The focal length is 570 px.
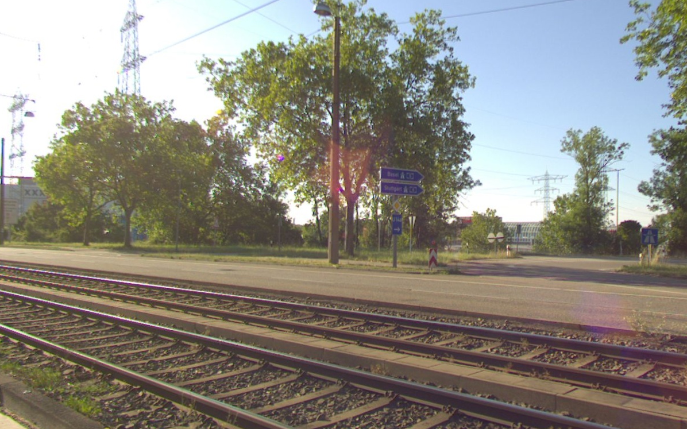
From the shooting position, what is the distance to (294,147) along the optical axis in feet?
120

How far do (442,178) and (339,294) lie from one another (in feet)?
69.8

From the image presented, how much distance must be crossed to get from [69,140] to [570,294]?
150ft

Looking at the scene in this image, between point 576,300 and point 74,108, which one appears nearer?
point 576,300

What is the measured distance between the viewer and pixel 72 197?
5886 centimetres

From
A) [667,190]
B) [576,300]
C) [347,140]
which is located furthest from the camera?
[667,190]

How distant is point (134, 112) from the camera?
5368 cm

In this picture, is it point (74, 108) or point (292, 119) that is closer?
point (292, 119)

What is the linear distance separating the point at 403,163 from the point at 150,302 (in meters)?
16.4

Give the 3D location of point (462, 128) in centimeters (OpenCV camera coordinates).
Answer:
(648, -451, 3052)

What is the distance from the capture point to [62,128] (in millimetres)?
53996

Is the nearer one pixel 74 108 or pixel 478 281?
pixel 478 281

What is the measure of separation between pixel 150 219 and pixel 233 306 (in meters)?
56.8

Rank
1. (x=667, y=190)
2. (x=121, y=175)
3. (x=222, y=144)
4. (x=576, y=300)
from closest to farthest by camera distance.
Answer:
(x=576, y=300) → (x=121, y=175) → (x=667, y=190) → (x=222, y=144)

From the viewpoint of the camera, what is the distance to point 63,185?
56203mm

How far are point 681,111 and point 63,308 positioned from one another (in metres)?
25.4

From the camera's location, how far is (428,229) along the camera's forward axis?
6204 cm

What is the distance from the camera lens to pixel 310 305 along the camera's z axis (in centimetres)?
1181

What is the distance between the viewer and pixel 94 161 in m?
48.9

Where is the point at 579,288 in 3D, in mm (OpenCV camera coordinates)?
(7011, 2139, 16380)

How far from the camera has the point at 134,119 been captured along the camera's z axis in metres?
54.1

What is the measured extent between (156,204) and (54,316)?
40619 millimetres

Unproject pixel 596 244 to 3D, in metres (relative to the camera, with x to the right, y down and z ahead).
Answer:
(27.39, 3.19, 59.59)
